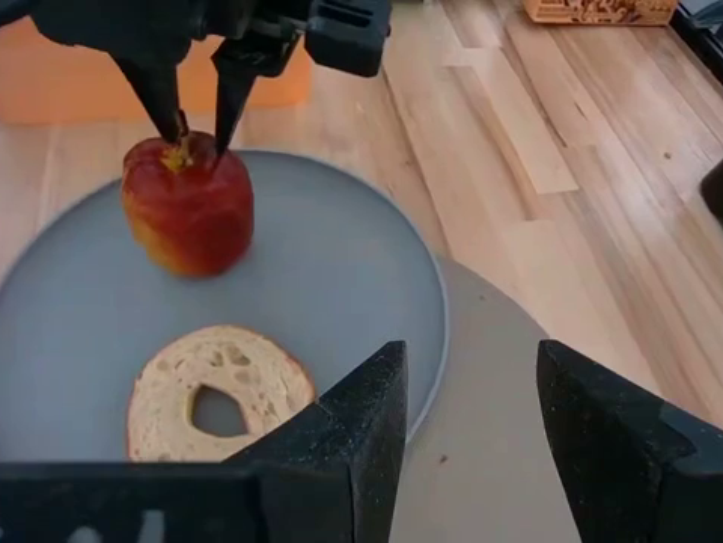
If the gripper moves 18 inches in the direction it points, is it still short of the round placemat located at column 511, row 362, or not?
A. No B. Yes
A. No
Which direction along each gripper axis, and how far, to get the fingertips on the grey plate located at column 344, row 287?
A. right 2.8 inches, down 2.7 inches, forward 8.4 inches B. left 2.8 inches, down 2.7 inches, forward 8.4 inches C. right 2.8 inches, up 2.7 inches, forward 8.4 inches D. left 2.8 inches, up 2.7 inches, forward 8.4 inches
B. left 2.8 inches, down 2.7 inches, forward 8.4 inches
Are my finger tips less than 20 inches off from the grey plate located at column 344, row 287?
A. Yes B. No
A. Yes
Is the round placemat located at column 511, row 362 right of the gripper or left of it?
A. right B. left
A. right
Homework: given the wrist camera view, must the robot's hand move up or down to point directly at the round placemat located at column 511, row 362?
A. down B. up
A. down
